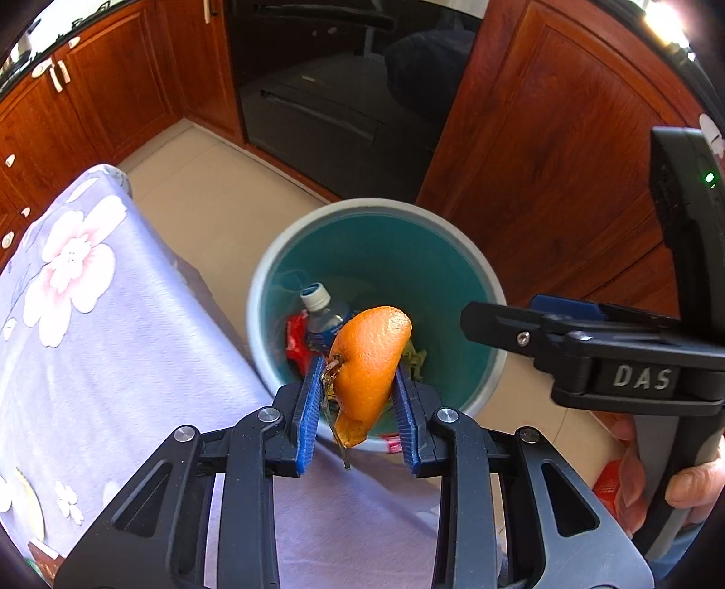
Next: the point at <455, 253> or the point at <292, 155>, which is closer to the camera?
The point at <455, 253> is closest.
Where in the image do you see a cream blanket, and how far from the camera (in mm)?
I can't find the cream blanket in this picture.
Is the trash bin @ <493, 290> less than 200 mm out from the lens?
No
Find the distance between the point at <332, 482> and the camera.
Roughly 127 mm.
